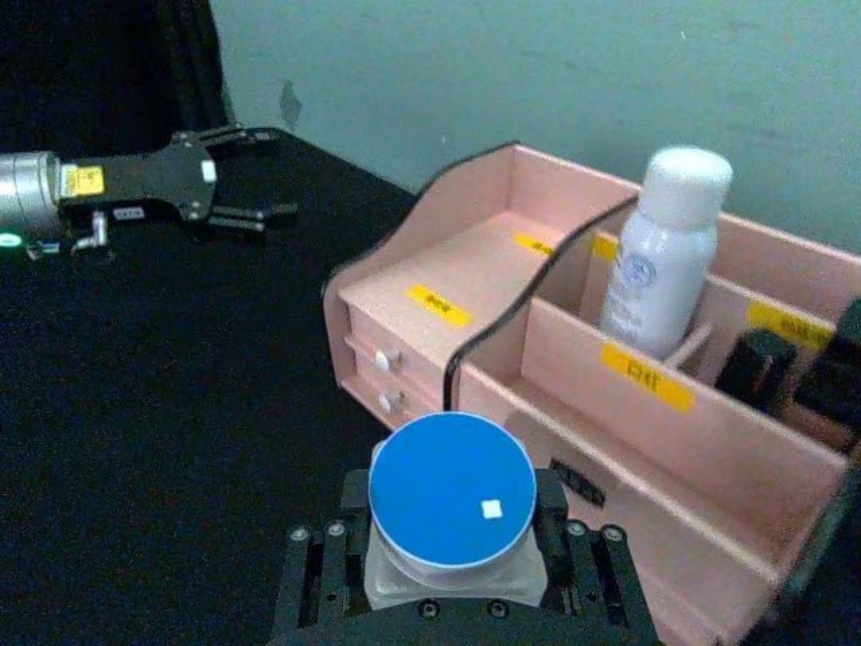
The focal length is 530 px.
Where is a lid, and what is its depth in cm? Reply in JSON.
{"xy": [686, 185], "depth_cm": 22.7}
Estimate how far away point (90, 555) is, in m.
0.296
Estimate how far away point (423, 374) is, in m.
0.320
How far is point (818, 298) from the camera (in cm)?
28.9
